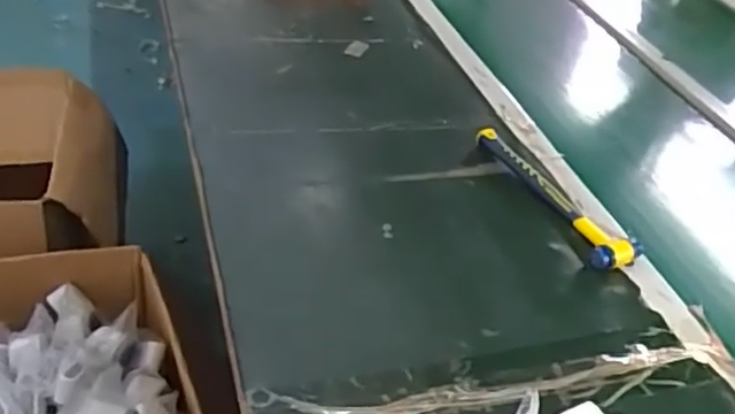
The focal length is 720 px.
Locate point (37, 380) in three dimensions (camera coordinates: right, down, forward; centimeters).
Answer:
(-43.3, 22.7, 94.5)

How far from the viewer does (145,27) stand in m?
2.543

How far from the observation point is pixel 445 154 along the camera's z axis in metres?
0.868

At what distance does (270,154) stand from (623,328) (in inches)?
16.59

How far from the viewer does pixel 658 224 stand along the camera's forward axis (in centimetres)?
216.6

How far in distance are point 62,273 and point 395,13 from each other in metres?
0.659

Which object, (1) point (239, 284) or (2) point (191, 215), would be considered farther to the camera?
(2) point (191, 215)

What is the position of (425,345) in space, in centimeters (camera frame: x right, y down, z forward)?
(5.1, 12.2, 63.4)

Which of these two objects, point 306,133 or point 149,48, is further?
point 149,48

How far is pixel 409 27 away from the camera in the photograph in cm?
113.0

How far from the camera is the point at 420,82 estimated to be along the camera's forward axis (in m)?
1.007

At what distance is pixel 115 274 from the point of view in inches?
42.59

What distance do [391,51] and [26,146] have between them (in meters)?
0.762

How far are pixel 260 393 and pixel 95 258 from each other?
615mm

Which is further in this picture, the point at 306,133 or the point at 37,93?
the point at 37,93

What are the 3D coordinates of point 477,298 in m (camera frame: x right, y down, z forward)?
(0.105, 0.087, 0.688)

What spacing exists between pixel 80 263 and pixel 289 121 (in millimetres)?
437

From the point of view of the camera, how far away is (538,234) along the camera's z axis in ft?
2.504

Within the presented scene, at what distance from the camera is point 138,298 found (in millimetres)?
1077

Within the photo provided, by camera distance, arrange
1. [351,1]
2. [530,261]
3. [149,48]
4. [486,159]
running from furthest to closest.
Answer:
[149,48]
[351,1]
[486,159]
[530,261]

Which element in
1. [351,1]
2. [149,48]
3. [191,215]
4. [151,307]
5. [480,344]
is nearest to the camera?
[480,344]

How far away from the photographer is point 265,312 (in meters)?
0.649

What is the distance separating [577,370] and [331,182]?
33.1cm
